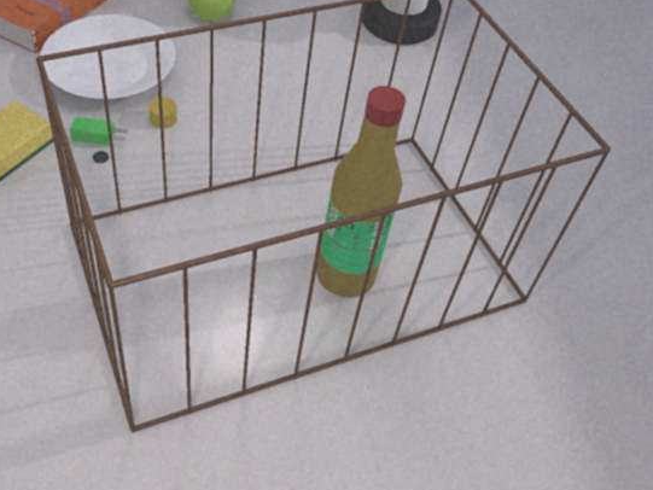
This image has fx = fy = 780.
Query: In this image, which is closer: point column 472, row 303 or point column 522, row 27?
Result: Point column 472, row 303.
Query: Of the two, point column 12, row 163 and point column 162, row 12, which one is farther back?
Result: Point column 162, row 12.
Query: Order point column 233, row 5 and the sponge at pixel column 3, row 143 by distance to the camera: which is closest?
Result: The sponge at pixel column 3, row 143.
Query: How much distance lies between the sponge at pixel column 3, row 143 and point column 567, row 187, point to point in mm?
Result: 621 millimeters.
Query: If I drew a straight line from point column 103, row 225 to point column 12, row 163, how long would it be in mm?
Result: 124 millimeters.
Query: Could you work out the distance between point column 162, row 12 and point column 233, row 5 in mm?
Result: 98 millimeters.
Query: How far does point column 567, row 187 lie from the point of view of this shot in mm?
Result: 898 millimeters.
